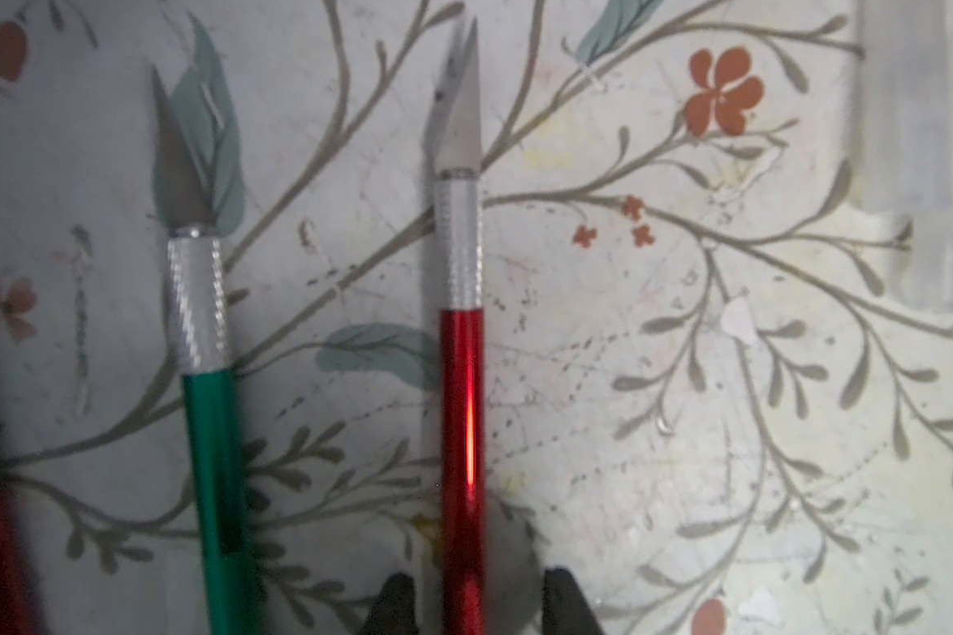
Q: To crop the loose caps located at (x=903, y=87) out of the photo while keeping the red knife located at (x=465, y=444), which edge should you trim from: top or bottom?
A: top
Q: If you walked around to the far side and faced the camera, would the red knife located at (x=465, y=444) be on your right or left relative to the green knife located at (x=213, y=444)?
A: left
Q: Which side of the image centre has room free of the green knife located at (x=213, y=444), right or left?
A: right
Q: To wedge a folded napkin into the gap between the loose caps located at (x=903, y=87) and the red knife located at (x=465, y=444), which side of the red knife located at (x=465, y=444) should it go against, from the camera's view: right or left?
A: right
